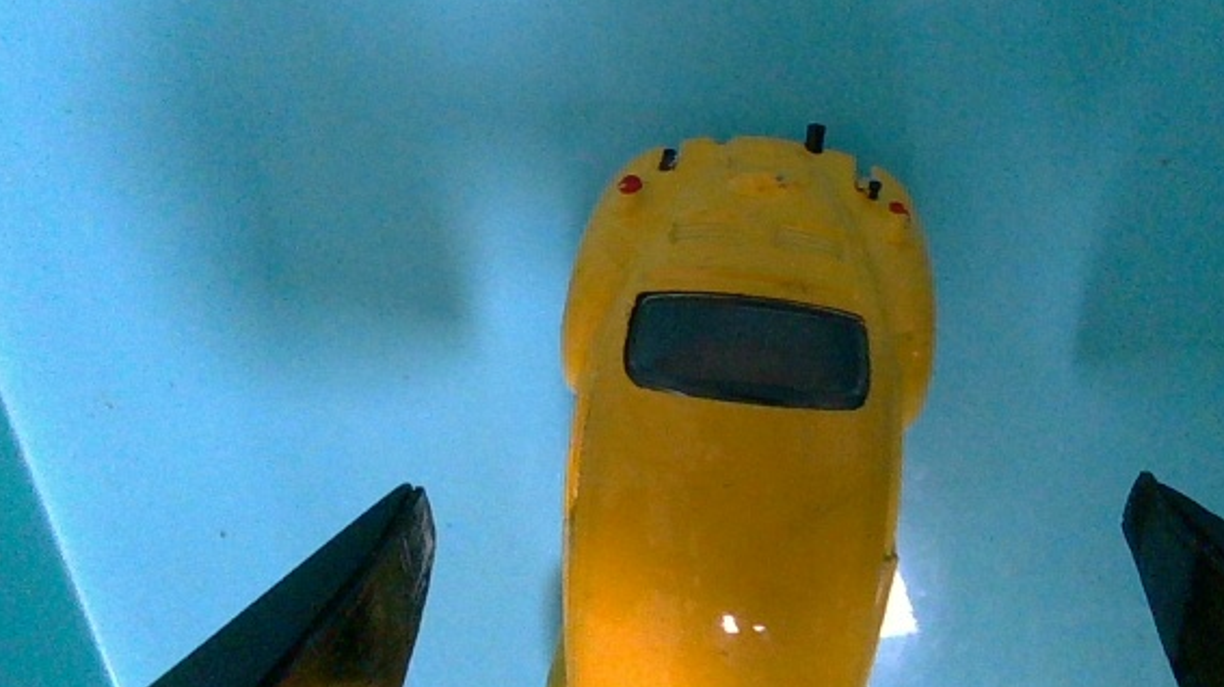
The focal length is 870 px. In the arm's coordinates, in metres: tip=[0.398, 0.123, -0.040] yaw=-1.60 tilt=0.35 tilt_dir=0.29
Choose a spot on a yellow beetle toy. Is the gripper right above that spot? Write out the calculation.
Yellow beetle toy: at (734, 491)
Going straight down, the gripper lands at: (764, 492)
Gap right in the image ≈ -0.003 m
Gap up in the image ≈ 0.008 m
Image right, in the arm's axes = (cos(yaw), sin(yaw)) = (cos(-1.60), sin(-1.60)) = (-0.029, -1.000)
Image up, in the arm's axes = (-sin(yaw), cos(yaw)) = (1.000, -0.029)
Move = gap right × image right + gap up × image up = -0.003 × (-0.029, -1.000) + 0.008 × (1.000, -0.029) = (0.008, 0.003) m
Target = tip + move = (0.398, 0.123) + (0.008, 0.003) = (0.406, 0.126) m
Distance to move = √(0.008² + 0.003²) = 0.009 m
Lined up (within 0.02 m)? 0.009 < 0.02, so yes
